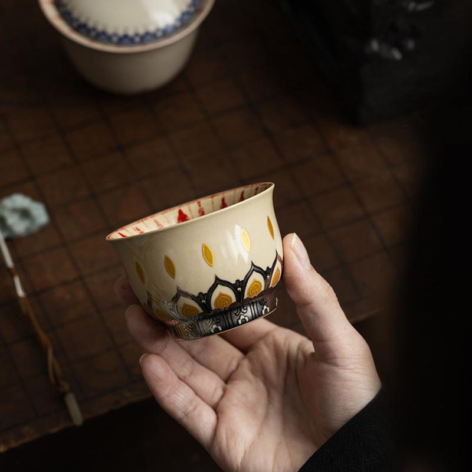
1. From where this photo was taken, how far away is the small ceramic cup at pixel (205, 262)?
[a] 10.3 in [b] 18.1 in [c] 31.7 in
b
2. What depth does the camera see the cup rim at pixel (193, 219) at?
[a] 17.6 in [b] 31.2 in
a
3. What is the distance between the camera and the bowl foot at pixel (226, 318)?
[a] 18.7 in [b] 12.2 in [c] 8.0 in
a
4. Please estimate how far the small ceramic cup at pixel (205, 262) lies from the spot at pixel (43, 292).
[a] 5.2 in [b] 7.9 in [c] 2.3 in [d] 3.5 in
b
